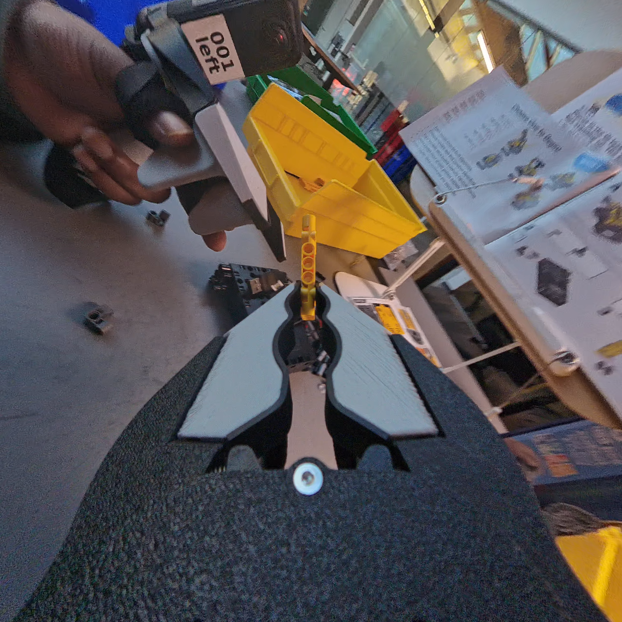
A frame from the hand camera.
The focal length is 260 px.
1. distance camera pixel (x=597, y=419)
About 22.1 cm.
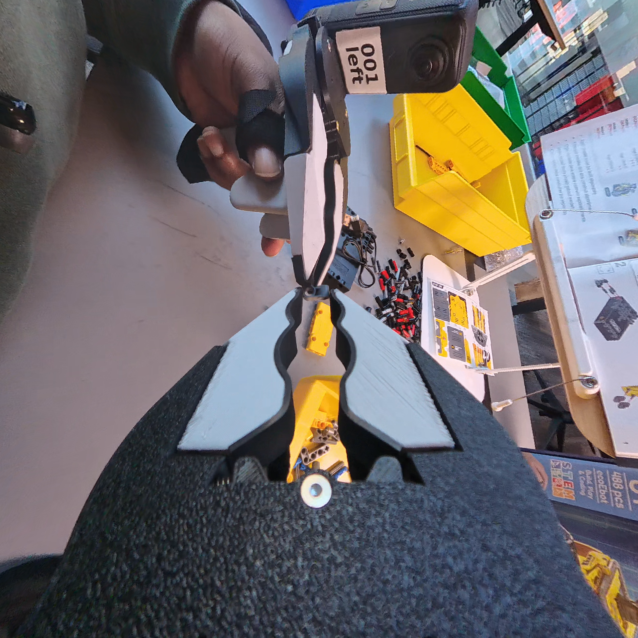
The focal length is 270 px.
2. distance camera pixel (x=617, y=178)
About 29.7 cm.
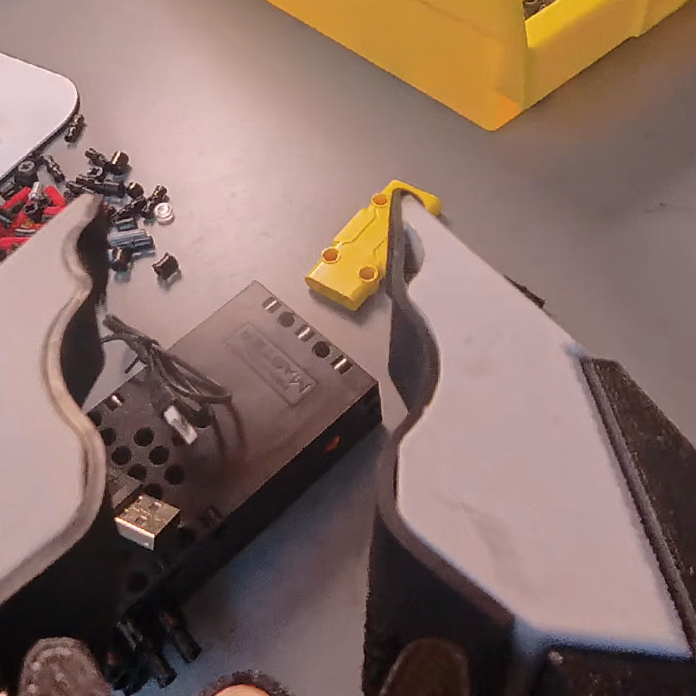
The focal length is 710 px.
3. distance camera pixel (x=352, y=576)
About 20.7 cm.
